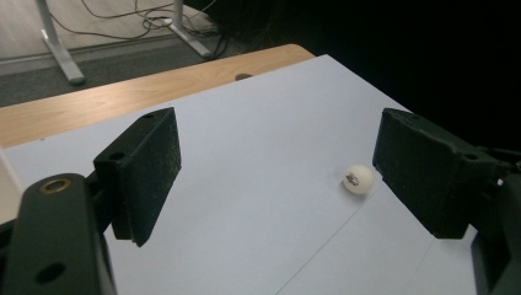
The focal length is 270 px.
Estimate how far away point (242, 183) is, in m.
0.339
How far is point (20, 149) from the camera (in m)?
0.299
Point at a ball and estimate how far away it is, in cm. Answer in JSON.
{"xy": [358, 180], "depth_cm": 34.8}
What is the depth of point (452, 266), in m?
0.331
